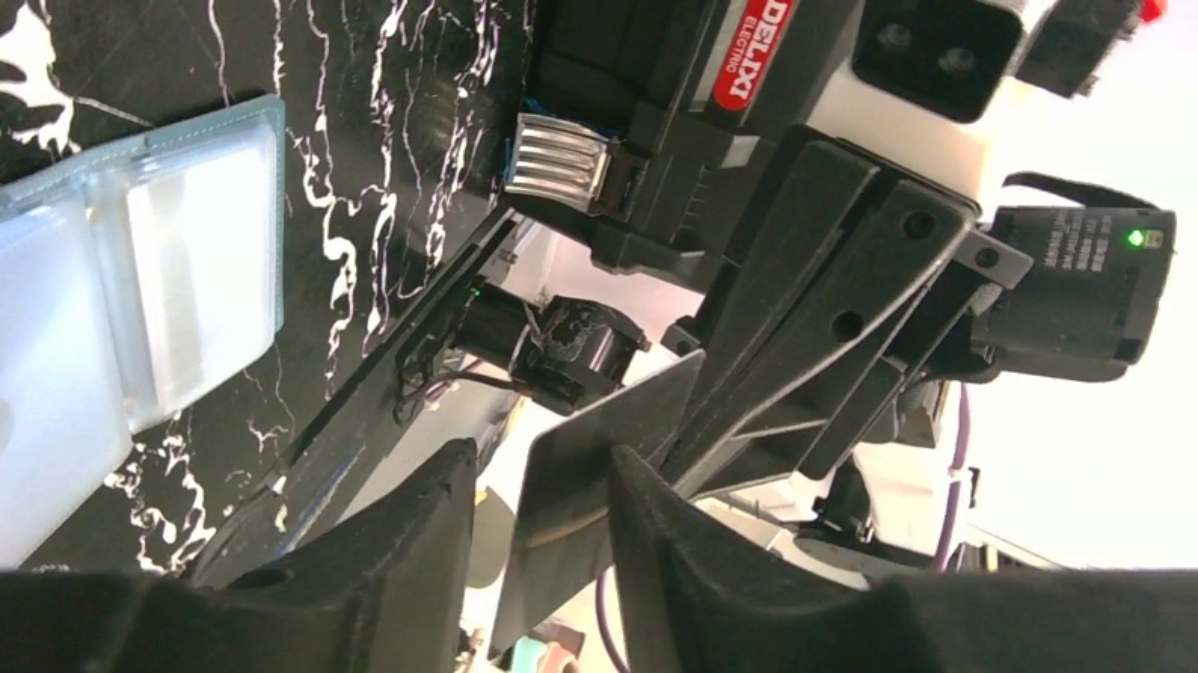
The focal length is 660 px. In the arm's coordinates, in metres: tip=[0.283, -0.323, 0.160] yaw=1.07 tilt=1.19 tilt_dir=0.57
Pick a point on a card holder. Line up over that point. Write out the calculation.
Card holder: at (103, 267)
Spot straight below the gripper: (67, 226)
Gap right in the image ≈ -0.005 m, after correcting for the viewing angle (in raw pixels, the point is right of the landing spot)
Gap up in the image ≈ -0.019 m
Image right, in the arm's axes = (cos(yaw), sin(yaw)) = (cos(1.07), sin(1.07)) = (0.480, 0.877)
Image up, in the arm's axes = (-sin(yaw), cos(yaw)) = (-0.877, 0.480)
Move = gap right * image right + gap up * image up = -0.005 * (0.480, 0.877) + (-0.019) * (-0.877, 0.480) = (0.014, -0.014) m
Goal = tip + move = (0.283, -0.323) + (0.014, -0.014) = (0.297, -0.337) m
Length of the move = sqrt(0.014^2 + (-0.014)^2) = 0.01980 m
Already lined up (within 0.02 m)? 0.01980 < 0.02, so yes
